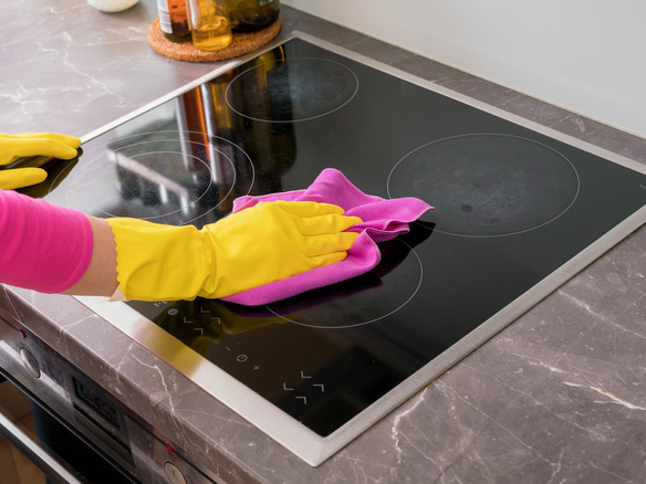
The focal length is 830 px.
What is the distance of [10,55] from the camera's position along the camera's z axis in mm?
1470

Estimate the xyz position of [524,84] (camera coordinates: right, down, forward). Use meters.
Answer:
(0.31, -0.24, 1.31)

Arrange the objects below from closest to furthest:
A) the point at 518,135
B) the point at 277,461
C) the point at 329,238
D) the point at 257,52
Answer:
the point at 277,461 < the point at 329,238 < the point at 518,135 < the point at 257,52

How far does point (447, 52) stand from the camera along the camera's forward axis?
1381 millimetres

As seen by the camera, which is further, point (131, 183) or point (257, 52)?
point (257, 52)

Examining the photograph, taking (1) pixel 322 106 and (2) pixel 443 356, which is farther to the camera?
(1) pixel 322 106

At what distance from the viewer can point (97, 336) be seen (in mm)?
928

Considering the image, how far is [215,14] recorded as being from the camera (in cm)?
142

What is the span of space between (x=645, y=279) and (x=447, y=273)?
0.22m

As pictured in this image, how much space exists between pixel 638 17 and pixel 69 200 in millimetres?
814

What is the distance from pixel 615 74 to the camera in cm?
120

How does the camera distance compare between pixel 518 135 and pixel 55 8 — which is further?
pixel 55 8

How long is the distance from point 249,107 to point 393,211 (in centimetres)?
38

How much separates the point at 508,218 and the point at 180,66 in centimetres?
65

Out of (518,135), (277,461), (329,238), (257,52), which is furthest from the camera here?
(257,52)

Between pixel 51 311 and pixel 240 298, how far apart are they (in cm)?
23

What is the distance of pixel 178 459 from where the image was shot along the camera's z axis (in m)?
0.90

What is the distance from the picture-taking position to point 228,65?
1410 millimetres

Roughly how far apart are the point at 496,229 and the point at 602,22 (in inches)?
14.2

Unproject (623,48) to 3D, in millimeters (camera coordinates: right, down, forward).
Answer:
(416, -269, 1175)

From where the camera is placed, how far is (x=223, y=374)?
865 mm

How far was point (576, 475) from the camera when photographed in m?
0.76

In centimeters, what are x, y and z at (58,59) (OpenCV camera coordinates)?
(-47, -32, 145)
